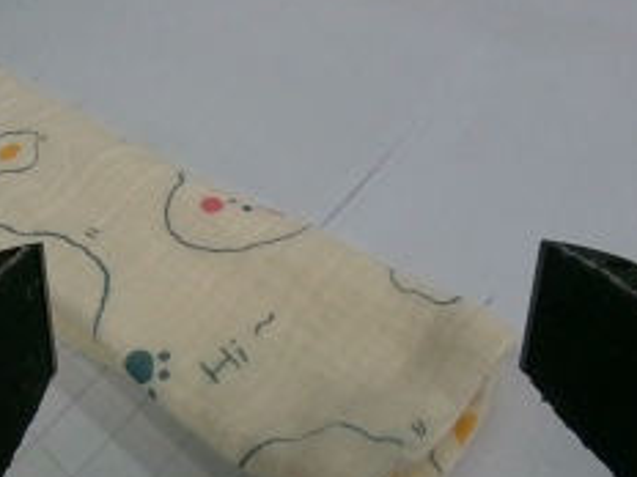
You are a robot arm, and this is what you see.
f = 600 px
> Taking the point at (410, 338) as the reference, how far behind it is the point at (281, 179) in depth, in centimetres? Reply in plain English.
From the camera, the point at (281, 179) is more distant than the point at (410, 338) by 6.4 cm.
> Find the distance between the point at (523, 426) and the camera. Measure in centimetres. Reply in plain English.
The point at (523, 426) is at a depth of 16.3 cm.
> Answer this for the image: the point at (402, 4) closer to the camera than the point at (295, 135)? Reply YES or NO.
NO
> Quick one: the point at (229, 45) or the point at (435, 308), which is farther out from the camera? Reply in plain English.
Comparing how far the point at (435, 308) and the point at (229, 45) are from the camera, the farther is the point at (229, 45).
